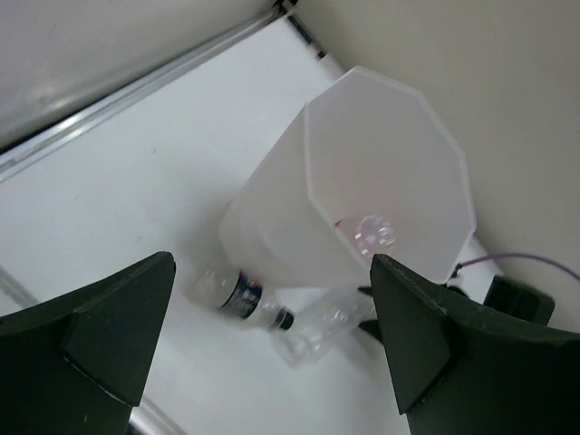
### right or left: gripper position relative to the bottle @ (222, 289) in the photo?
right

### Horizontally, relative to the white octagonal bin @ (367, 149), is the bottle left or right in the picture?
left

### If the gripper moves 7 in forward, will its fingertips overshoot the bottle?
yes

